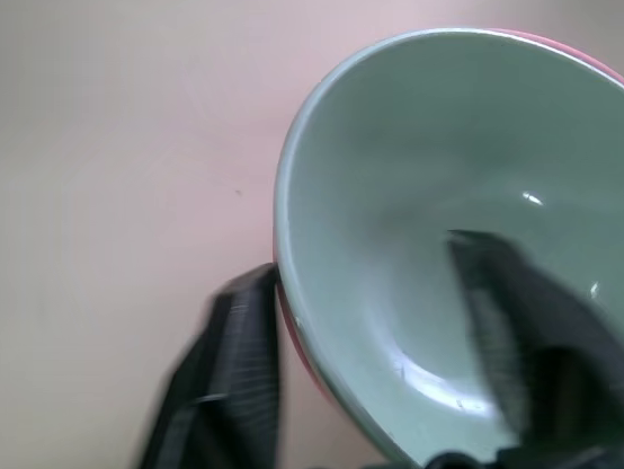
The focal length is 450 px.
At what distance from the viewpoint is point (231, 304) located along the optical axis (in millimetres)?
79

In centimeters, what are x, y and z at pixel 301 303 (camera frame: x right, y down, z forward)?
(-0.2, 1.4, 8.8)

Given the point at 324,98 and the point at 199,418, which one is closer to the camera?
the point at 199,418

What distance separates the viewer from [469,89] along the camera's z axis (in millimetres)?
124

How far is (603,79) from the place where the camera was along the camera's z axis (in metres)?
0.120

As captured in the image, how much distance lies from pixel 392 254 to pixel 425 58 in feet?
0.186

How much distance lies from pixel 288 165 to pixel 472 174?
0.074 metres

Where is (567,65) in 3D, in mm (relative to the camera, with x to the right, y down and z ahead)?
(69, -46, 120)

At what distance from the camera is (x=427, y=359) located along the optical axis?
128mm

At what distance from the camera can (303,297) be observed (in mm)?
89

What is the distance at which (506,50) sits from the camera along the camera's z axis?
11.8 cm

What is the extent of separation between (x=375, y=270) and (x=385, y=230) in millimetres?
13

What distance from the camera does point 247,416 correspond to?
70 mm

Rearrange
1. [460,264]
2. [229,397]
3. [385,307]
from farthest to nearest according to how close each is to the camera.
1. [385,307]
2. [460,264]
3. [229,397]

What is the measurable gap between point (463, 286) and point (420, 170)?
54 millimetres

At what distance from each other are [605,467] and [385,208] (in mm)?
90

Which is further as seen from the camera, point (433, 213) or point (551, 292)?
point (433, 213)

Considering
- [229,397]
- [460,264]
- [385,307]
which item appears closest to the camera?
[229,397]

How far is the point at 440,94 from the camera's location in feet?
0.402

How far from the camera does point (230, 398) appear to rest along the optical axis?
0.218 feet

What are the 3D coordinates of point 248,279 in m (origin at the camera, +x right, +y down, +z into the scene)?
(-0.012, 0.009, 0.086)

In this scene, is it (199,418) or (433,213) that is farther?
(433,213)
